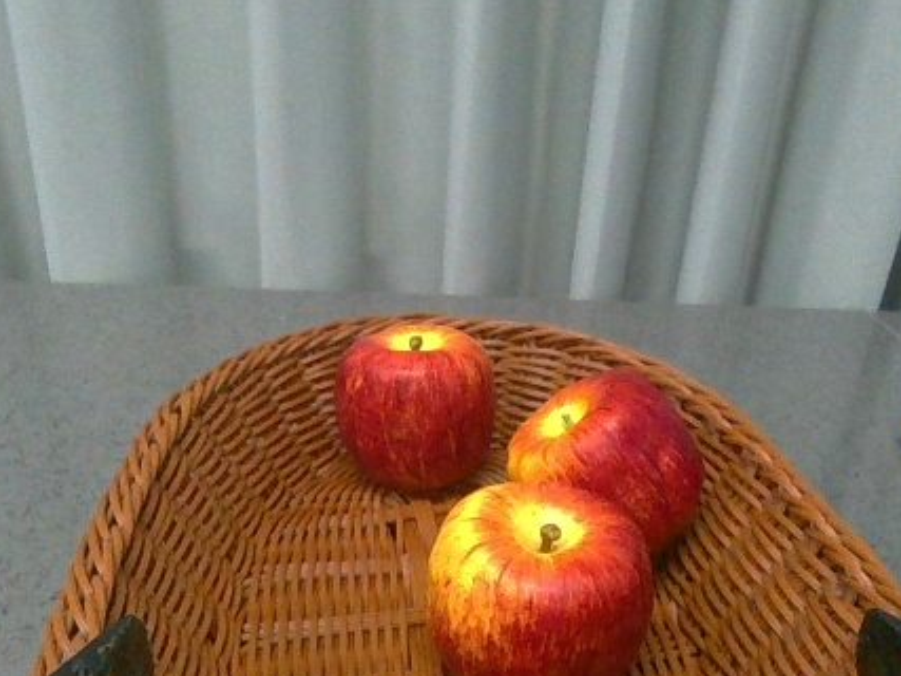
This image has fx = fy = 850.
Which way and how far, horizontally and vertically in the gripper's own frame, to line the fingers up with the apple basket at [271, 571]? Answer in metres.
0.065m left, 0.140m down.

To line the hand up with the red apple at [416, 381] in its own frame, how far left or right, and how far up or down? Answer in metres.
0.007m left, 0.077m down.

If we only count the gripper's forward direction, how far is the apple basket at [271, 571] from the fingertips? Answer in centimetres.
18.8cm.

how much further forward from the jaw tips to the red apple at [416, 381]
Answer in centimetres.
23.0cm.

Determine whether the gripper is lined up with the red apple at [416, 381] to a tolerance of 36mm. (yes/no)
No.

